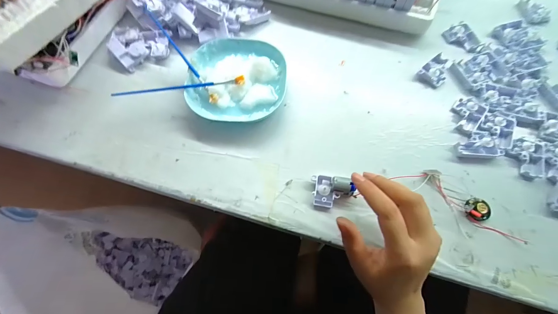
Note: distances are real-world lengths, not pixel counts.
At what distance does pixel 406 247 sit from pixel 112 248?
0.866m

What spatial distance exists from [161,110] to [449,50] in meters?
0.430

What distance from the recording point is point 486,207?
0.280 metres

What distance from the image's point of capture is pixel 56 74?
1.109 feet

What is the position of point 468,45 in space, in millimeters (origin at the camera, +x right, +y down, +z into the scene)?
(287, -168, 372)

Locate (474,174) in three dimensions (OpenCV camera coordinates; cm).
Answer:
(23.9, 2.2, 30.1)

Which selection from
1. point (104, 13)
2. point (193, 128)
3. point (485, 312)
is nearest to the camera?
point (193, 128)

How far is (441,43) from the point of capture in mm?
380

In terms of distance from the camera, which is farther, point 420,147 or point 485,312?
point 485,312

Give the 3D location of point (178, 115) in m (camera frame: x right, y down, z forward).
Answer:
(-0.136, -0.056, 0.334)

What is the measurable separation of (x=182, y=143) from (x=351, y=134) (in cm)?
22.3

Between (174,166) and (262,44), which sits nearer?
(174,166)

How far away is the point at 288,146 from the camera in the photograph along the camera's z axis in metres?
0.320

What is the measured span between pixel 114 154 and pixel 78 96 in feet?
0.367

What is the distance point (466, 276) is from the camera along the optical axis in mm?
260

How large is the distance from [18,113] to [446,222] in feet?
1.857

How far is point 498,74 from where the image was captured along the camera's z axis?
13.82 inches

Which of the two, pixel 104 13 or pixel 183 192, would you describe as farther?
pixel 104 13

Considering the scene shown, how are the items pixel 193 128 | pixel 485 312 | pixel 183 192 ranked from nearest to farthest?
1. pixel 183 192
2. pixel 193 128
3. pixel 485 312

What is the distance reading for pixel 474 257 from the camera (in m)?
0.268

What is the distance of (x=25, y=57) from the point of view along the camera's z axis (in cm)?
30.1

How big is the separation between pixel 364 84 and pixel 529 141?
21.1cm

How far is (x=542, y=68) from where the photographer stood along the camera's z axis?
0.350m
